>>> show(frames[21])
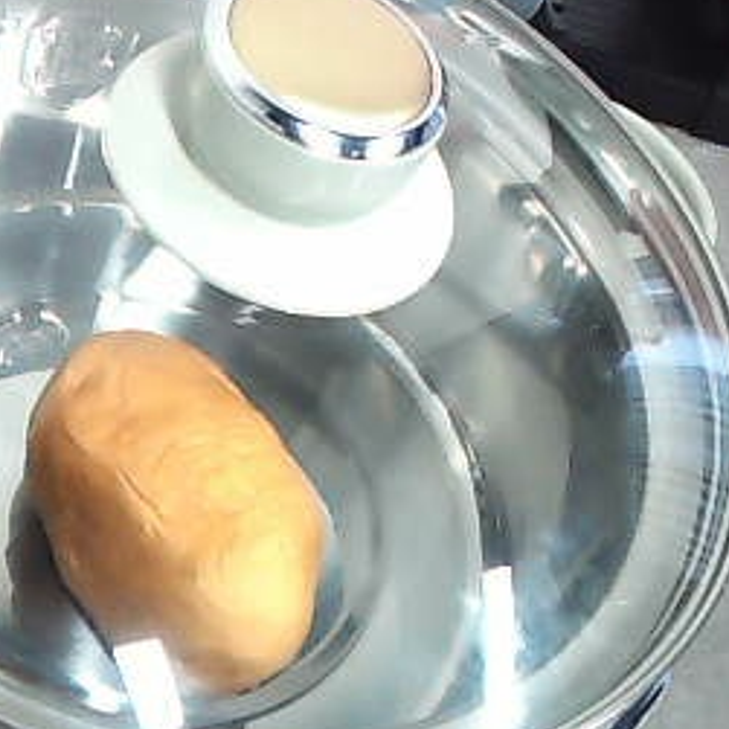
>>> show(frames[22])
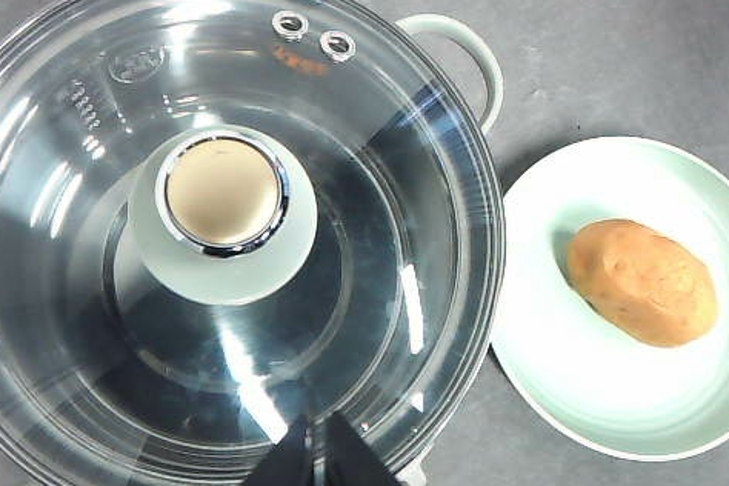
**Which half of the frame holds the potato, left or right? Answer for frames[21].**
Left.

